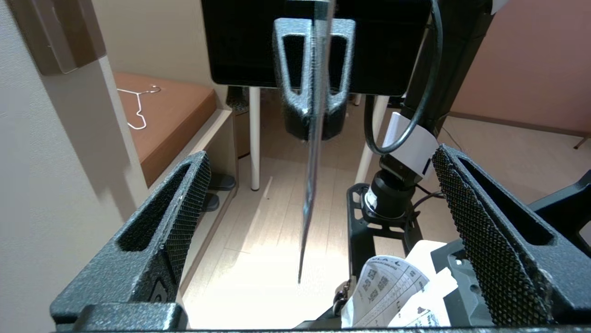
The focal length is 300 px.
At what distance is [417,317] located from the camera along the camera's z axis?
27.9 centimetres

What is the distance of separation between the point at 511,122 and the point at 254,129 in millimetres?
1910

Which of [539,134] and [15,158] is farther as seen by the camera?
[539,134]

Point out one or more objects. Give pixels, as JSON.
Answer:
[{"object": "wire hanger", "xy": [138, 104]}]

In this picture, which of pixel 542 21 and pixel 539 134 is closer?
pixel 542 21

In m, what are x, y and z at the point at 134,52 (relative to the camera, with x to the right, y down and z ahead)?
(-0.581, -0.426, 1.084)

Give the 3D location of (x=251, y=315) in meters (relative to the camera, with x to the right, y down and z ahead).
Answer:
(-0.149, 0.486, 1.015)

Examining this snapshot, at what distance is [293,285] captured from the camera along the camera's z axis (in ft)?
3.674

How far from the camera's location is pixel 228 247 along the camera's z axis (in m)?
1.207

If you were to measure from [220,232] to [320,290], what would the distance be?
1.523 ft

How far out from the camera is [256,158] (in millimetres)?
1337

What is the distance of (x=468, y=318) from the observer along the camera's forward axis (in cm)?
22.5

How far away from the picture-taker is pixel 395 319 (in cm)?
32.4

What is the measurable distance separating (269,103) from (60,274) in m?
1.780

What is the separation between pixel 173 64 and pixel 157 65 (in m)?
0.069

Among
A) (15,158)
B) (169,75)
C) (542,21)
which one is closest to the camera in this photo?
(15,158)

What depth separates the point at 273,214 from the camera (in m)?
1.366

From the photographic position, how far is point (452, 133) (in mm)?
2019
